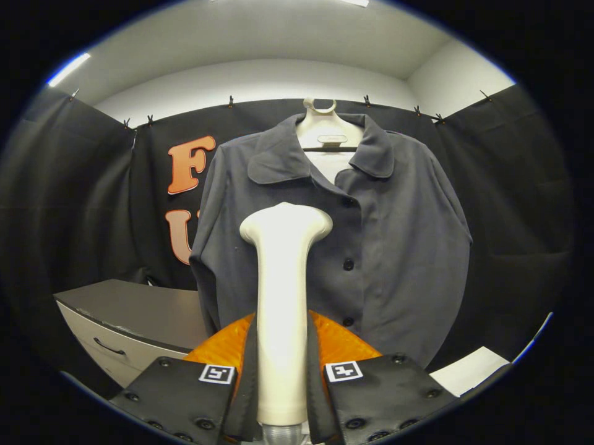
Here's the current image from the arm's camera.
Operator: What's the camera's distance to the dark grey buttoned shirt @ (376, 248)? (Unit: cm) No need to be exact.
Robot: About 27 centimetres.
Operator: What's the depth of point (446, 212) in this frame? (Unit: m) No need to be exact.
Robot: About 0.27 metres.
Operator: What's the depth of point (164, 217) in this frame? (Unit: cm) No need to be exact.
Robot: About 92 centimetres.
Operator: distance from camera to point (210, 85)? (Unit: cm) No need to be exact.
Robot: About 106 centimetres.
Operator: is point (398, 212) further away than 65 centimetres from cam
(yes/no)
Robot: No.
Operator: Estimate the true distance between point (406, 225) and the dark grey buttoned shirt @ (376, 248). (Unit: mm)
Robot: About 67 millimetres.
